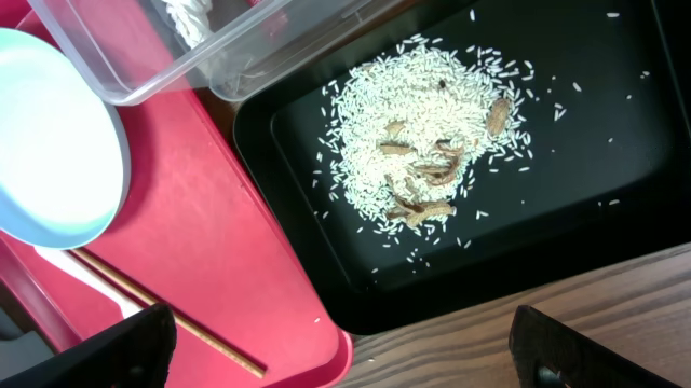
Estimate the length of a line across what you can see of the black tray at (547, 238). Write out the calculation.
Actual size ≈ 26.4 cm
Opposite edges: (270, 206), (679, 84)
Size in the image = √((679 − 270)² + (206 − 84)²) = 427 px
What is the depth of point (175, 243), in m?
0.311
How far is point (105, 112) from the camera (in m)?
0.280
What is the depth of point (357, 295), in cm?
28.6
